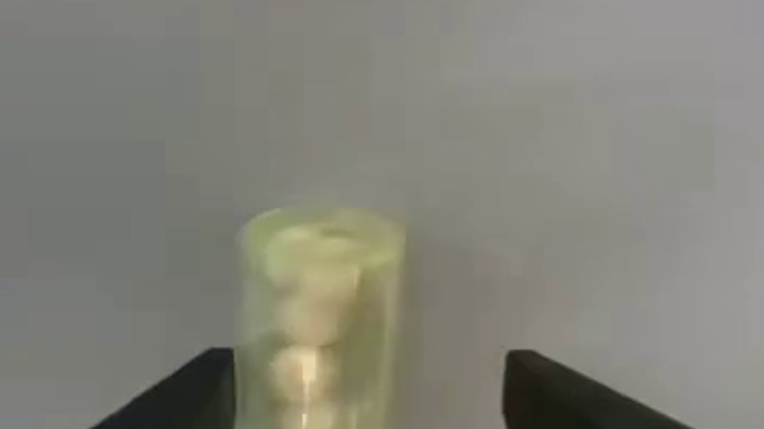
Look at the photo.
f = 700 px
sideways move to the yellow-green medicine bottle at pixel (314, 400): 0.4 inches left
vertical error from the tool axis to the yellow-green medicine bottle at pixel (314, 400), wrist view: 0.3 inches down
